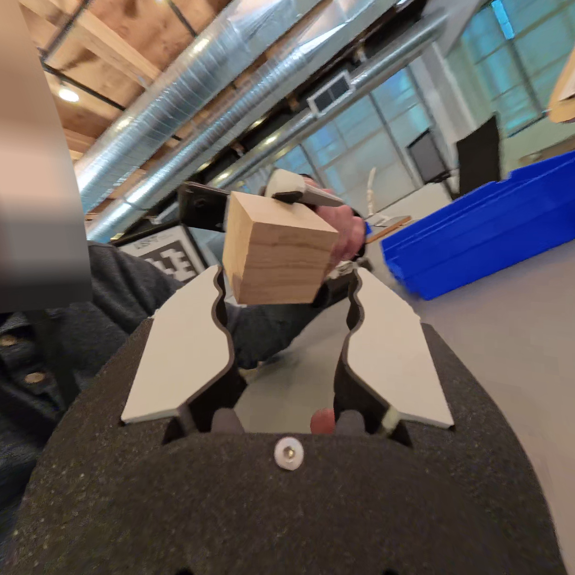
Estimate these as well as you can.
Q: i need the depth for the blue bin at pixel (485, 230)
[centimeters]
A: 35 cm
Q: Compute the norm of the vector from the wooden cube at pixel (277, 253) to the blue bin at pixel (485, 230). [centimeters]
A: 37 cm
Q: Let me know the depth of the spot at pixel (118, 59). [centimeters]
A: 221 cm
